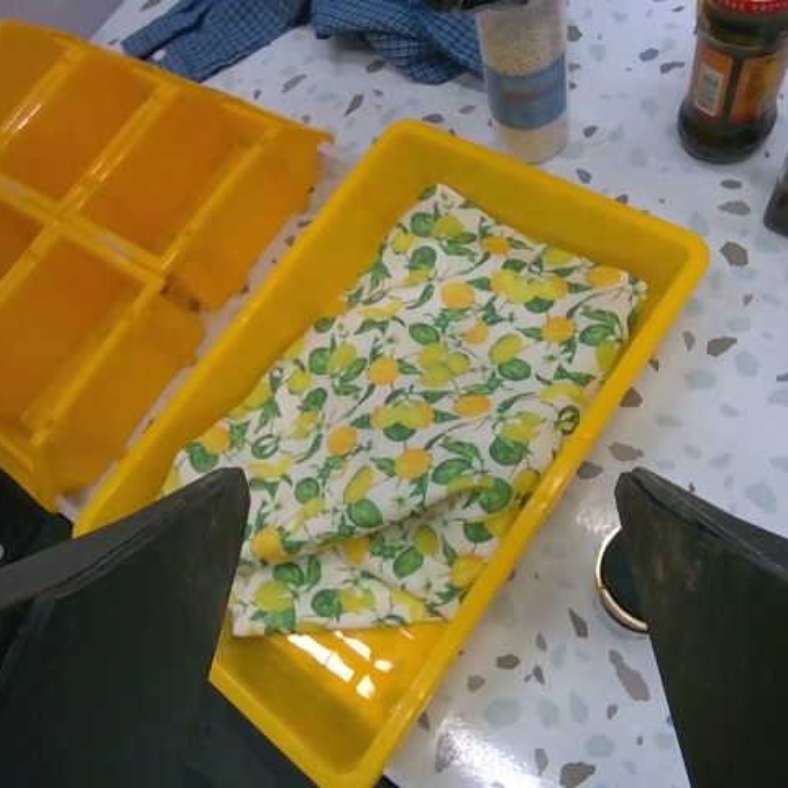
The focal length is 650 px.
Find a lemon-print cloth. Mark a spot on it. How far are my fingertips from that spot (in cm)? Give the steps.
Where the fingertips would meet: pixel (428, 481), depth ≈ 14.9 cm
Lemon-print cloth: pixel (398, 439), depth ≈ 38.9 cm
Forward = object depth - fingertip depth = 38.9 - 14.9 = 24.0 cm
Right of the fingertips ≈ -2.1 cm
Down from the fingertips ≈ 0.3 cm
Total distance = √(forward² + right² + down²) = √(24.0² + (-2.1)² + 0.3²) = 24.1 cm
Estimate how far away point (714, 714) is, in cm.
9.7
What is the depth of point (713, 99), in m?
0.420
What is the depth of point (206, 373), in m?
0.425
